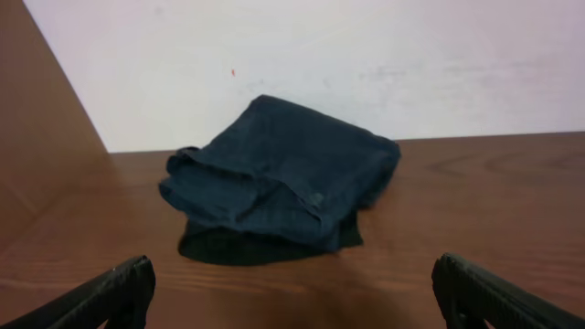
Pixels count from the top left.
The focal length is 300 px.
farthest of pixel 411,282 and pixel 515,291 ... pixel 411,282
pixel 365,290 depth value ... 359 mm
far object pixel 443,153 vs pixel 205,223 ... pixel 443,153
